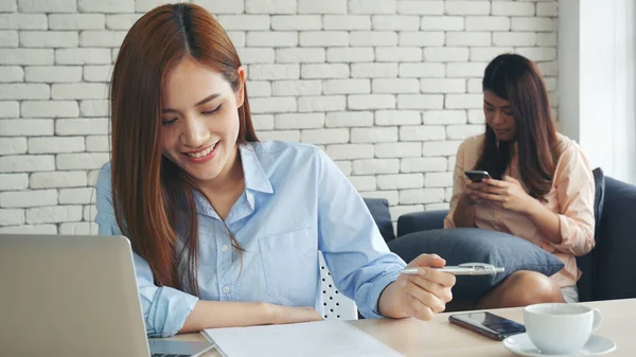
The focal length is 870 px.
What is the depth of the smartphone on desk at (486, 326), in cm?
155.3
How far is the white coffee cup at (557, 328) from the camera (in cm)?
133.6
